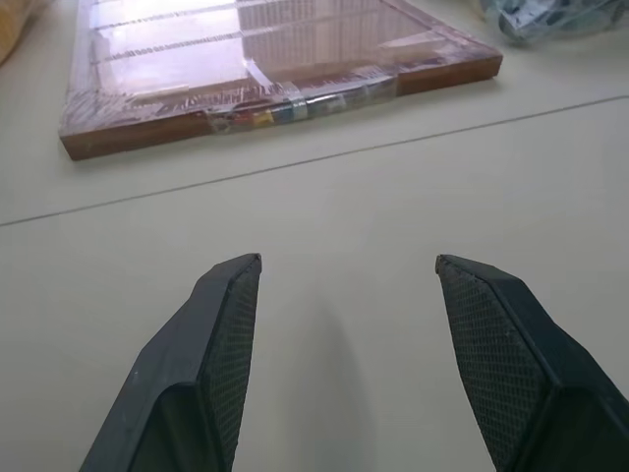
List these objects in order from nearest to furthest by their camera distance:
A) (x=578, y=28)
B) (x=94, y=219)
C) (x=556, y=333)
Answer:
(x=556, y=333) < (x=94, y=219) < (x=578, y=28)

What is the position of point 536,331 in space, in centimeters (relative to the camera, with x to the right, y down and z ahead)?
(3.7, 1.6, 6.5)

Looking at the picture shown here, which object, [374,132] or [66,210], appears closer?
[66,210]

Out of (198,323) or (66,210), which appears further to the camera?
(66,210)

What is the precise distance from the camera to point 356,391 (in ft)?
0.388

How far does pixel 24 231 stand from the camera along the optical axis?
0.558 feet

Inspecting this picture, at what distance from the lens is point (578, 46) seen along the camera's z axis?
0.312 meters

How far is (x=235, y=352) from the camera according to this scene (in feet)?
0.242

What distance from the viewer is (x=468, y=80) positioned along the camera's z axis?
270 mm

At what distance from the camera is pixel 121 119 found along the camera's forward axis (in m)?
0.213

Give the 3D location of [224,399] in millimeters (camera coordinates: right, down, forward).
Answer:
(-16, 28, 67)

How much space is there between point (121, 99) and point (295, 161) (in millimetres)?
115

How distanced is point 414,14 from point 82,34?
27.4cm

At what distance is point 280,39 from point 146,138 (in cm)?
13.9

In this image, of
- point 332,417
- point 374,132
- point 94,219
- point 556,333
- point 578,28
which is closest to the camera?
point 556,333

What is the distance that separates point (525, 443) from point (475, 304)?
0.089 feet

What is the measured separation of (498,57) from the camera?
267mm

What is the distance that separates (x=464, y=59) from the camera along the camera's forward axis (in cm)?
26.3

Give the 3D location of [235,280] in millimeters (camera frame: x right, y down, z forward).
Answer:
(-16, 9, 80)

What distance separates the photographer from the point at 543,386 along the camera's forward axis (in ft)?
0.193

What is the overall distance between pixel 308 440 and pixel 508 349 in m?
0.065

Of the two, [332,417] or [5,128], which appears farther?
[5,128]

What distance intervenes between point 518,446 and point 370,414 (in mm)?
55
